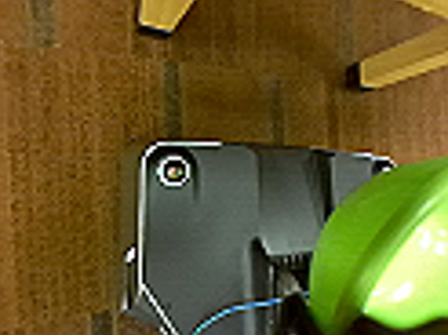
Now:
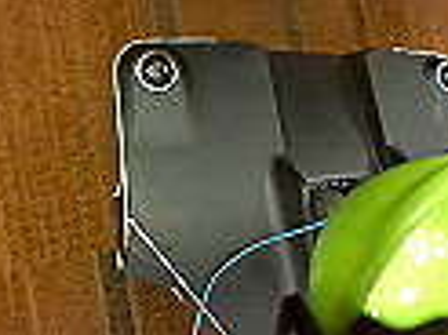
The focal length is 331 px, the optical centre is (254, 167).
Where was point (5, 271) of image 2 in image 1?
[11, 329]
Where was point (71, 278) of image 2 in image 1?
[66, 334]
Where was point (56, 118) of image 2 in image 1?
[70, 198]
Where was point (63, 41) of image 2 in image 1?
[84, 132]
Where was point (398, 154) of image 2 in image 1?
hidden
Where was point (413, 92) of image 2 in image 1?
hidden
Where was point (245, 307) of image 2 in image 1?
out of view
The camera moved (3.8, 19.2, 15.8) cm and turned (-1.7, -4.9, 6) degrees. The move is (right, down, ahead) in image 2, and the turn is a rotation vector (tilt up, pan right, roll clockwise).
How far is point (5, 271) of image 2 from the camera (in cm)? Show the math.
Same point in image 1: (11, 329)
Lens distortion: small
Corrected for the turn = (11, 329) rotated by (1.7, 4.9, -6) degrees = (71, 330)
Parallax in x = 71 - 5 = 66 px
Pixels from centre = 71 - 254 = -183 px
Depth = (focal length * move right - pixels from centre * move ahead) / parallax = (331 * 3.8 - (-183) * 15.8) / 66 = (1257.8 - (-2891.4)) / 66 = 4149.2 / 66 = 62.9 cm
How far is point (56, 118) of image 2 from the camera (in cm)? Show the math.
Same point in image 1: (70, 198)
Lens distortion: small
Corrected for the turn = (70, 198) rotated by (1.7, 4.9, -6) degrees = (109, 204)
Parallax in y = 204 - 118 = 86 px
Pixels from centre = 204 - 167 = 37 px
Depth = (focal length * move down - pixels from centre * move ahead) / parallax = (331 * 19.2 - 37 * 15.8) / 86 = (6355.2 - 584.6) / 86 = 5770.6 / 86 = 67.1 cm
